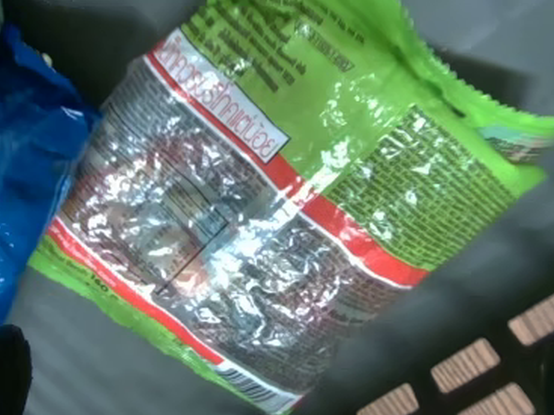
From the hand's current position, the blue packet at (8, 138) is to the left.
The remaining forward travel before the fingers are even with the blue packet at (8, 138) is 6.7 cm.
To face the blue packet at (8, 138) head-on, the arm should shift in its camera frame up.
